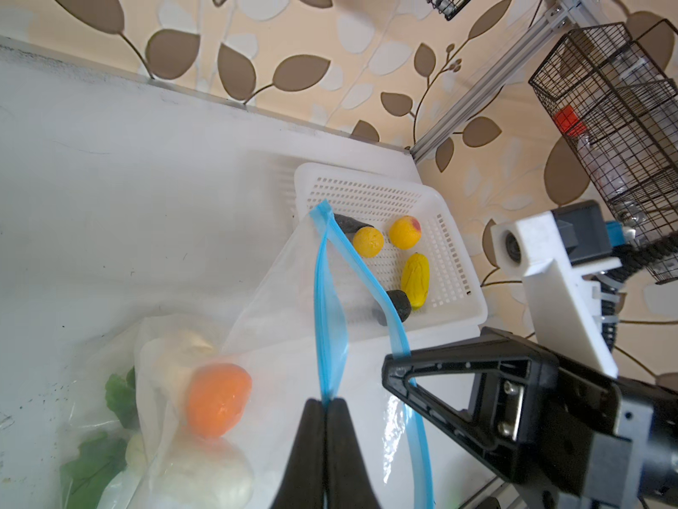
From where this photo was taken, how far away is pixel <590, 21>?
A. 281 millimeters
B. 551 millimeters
B.
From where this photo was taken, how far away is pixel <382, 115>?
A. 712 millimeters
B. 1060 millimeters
A.
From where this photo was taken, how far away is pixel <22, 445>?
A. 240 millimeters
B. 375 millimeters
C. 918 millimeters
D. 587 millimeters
A.
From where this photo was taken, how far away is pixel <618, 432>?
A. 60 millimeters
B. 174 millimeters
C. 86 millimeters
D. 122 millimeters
D.
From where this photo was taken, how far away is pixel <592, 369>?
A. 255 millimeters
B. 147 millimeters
B.
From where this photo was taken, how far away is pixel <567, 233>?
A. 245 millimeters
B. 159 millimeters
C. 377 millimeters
B.
